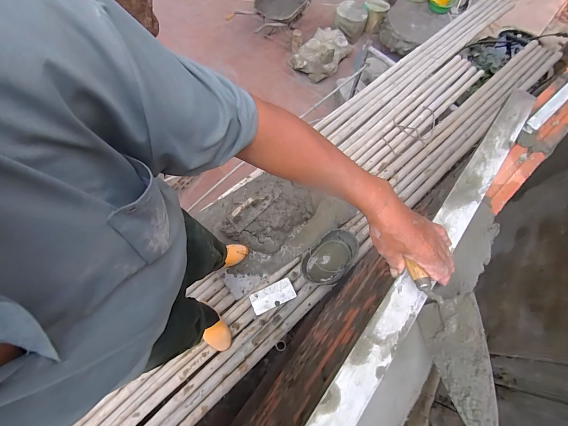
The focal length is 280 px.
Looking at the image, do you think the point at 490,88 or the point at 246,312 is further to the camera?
the point at 490,88

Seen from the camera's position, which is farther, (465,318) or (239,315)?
(239,315)

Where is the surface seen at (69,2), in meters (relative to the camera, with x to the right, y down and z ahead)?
(-0.129, -0.128, 0.166)

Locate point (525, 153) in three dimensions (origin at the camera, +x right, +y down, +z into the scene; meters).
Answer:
(0.508, -0.127, 0.567)

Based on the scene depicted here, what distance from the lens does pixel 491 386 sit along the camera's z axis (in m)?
0.324

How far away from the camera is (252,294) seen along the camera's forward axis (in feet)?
4.473

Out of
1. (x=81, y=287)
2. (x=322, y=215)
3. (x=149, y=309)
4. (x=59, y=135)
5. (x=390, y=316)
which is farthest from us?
(x=322, y=215)

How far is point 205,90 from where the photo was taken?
0.281 meters

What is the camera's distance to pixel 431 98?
6.490ft

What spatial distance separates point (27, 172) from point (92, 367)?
0.204 meters

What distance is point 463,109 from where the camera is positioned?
1947mm

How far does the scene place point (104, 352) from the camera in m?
0.281

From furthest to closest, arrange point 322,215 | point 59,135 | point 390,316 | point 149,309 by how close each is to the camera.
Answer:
point 322,215 > point 390,316 > point 149,309 > point 59,135

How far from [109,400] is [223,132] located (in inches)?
58.43

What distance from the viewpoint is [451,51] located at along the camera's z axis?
221.5 centimetres

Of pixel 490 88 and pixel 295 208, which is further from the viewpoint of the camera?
pixel 490 88

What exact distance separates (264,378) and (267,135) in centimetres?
247.7

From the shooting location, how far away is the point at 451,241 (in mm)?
450

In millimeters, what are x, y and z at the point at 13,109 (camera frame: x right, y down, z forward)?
(-146, -56, 152)

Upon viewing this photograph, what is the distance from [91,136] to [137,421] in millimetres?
1446

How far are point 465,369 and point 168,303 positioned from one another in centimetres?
40.1

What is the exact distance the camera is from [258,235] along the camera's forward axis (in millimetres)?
1412

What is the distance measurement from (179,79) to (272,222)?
116.9cm
